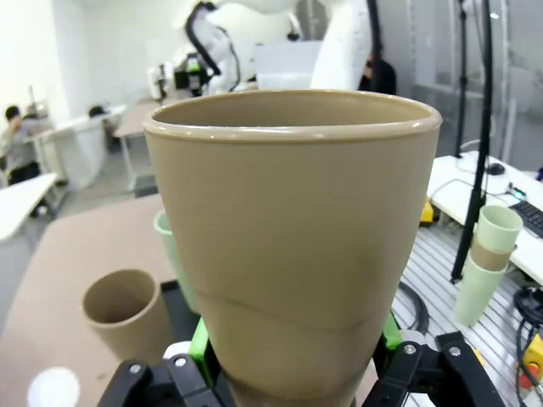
Prompt: For this image, determine the depth of the spot at pixel (x=131, y=126). I need it in metres.
Response: 1.90 m.

Prompt: If I'm looking through this camera, how far away is the spot at pixel (x=34, y=74) in metres?
Response: 2.43 m.

Prompt: What's the camera depth reading for the spot at pixel (x=155, y=342) in metres?
Response: 0.27 m.

Prompt: The spot at pixel (x=453, y=64) is how far from the camera in metres?
Response: 2.25 m.

